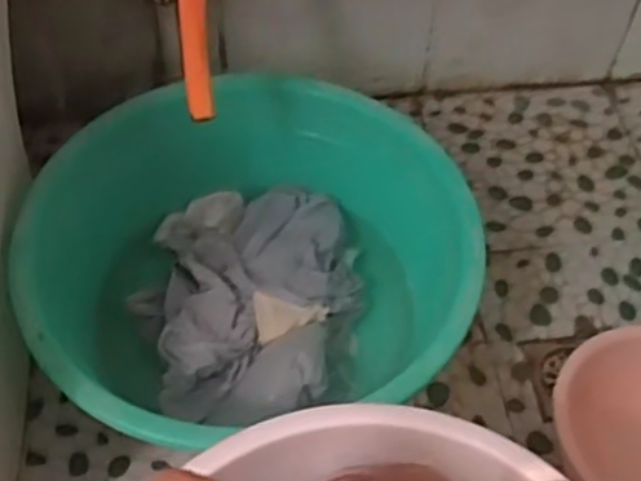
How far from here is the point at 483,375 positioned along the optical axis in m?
0.92

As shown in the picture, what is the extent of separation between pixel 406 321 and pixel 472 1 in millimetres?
435

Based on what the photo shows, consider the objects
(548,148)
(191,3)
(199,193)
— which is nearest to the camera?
(191,3)

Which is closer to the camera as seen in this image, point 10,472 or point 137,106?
point 10,472

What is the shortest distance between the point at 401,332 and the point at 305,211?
18.7cm

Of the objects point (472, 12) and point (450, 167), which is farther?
point (472, 12)

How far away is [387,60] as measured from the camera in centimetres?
110.3

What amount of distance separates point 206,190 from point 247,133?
0.09m

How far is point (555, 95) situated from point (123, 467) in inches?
29.68

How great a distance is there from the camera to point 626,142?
1.11 meters

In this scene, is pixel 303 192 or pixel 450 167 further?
pixel 303 192

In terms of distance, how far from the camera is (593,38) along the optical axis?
111.4 centimetres

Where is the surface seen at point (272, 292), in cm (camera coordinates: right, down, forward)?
(-5.2, 5.6, 88.1)

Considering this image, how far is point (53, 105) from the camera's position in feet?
3.61

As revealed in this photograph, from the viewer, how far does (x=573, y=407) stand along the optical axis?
80.1 cm

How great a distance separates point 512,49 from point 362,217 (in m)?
0.35

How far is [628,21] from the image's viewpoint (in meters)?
1.09

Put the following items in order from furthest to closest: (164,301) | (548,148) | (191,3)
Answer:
1. (548,148)
2. (164,301)
3. (191,3)

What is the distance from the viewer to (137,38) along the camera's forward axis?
105.7 centimetres

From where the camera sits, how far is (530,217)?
3.425 feet

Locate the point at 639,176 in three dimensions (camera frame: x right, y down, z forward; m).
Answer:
(0.410, -0.082, 1.070)

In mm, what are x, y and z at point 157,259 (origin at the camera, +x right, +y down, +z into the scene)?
(-187, 21, 947)

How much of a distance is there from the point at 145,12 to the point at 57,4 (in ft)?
0.35
